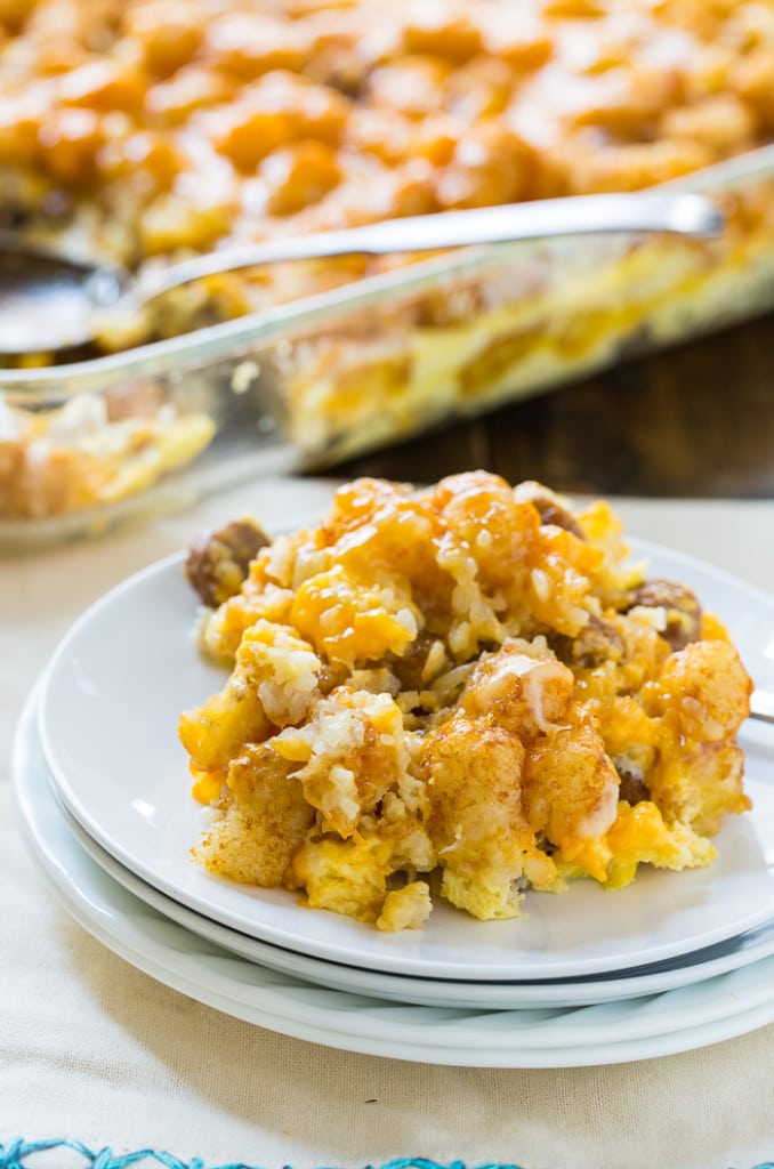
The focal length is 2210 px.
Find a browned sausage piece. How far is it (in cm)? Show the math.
Pixel: (224, 561)
Edge pixels: (198, 593), (254, 521)
Size in pixels = √((254 - 198)² + (593 - 521)²) = 91 px
Actual size ≈ 2.0 cm
Depth = focal length × actual size / size in pixels = 2210 × 2.0 / 91 = 48.6 cm
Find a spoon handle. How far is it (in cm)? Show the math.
Pixel: (462, 233)
Edge pixels: (135, 289), (710, 204)
Size in pixels = √((710 - 135)² + (289 - 204)²) = 581 px
Actual size ≈ 16.4 cm
Depth = focal length × actual size / size in pixels = 2210 × 16.4 / 581 = 62.4 cm
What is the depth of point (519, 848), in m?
0.410
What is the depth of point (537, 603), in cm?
44.0
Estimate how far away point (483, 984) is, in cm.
40.0
